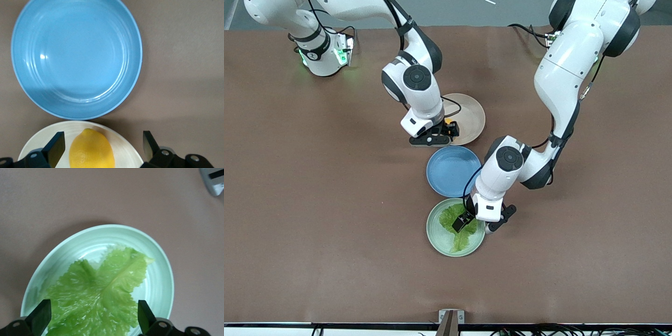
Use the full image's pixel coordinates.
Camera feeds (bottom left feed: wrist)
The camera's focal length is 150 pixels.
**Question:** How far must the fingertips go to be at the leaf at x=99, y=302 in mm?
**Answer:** 13 mm

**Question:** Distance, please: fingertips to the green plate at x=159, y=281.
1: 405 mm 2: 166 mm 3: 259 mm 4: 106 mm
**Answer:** 4

